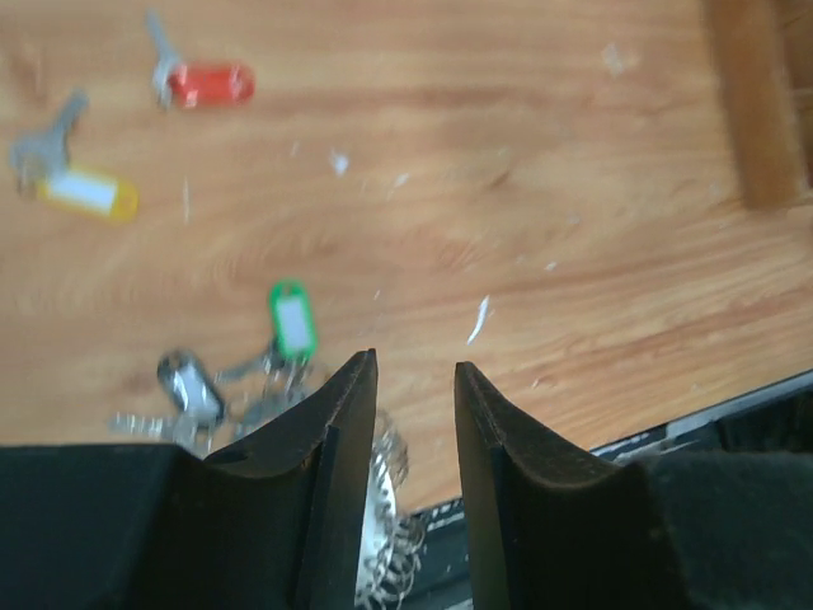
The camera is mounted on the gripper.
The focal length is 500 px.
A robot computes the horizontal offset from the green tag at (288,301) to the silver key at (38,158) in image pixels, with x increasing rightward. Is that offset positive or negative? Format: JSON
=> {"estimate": "negative"}
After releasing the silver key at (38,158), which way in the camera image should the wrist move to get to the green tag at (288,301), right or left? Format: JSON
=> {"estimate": "right"}
